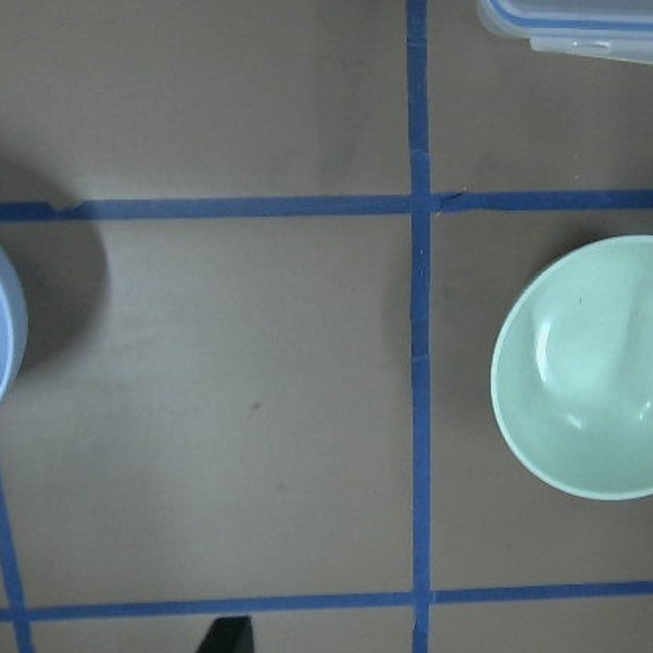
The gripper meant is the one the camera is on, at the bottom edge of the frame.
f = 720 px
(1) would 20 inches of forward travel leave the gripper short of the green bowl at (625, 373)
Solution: no
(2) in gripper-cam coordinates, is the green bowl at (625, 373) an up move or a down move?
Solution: up
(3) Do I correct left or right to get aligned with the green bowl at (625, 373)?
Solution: right
